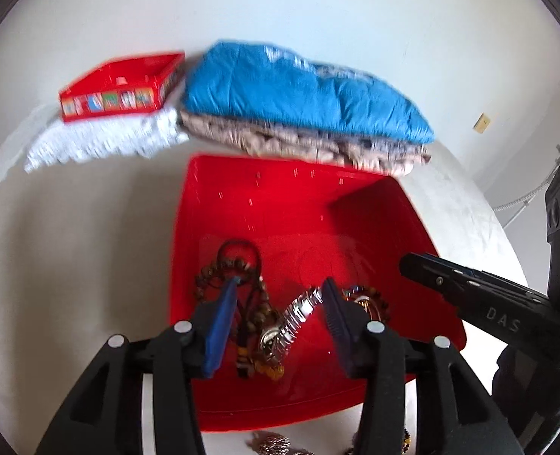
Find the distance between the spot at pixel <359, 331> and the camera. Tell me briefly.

2.9 inches or so.

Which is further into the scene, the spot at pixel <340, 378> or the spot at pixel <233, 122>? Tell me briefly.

The spot at pixel <233, 122> is farther.

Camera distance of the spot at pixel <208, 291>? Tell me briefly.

Its depth is about 7.9 inches.

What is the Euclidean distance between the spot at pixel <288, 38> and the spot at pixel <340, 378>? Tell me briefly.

That's roughly 26.1 inches.

